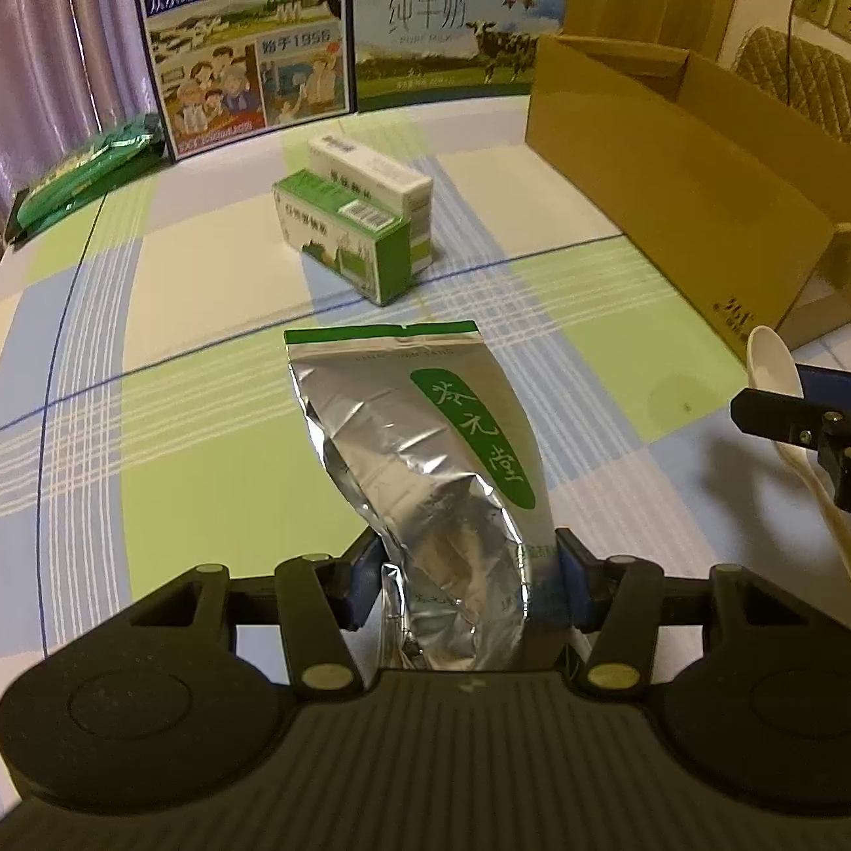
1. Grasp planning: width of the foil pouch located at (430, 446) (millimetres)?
57 mm
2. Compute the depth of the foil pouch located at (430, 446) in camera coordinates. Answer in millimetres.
134 mm
